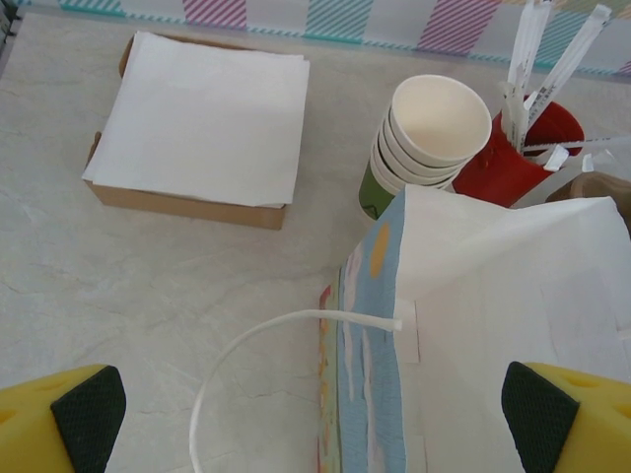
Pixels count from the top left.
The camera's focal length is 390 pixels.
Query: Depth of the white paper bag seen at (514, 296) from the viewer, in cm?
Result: 25.9 centimeters
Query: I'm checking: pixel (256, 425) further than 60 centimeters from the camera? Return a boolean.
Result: false
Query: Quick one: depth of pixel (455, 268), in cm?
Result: 30.7 centimeters
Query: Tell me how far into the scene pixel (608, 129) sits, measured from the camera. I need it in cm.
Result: 57.8 centimeters
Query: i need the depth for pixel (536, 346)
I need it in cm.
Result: 23.6 centimeters
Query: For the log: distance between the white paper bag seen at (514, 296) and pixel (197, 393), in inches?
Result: 11.8 inches
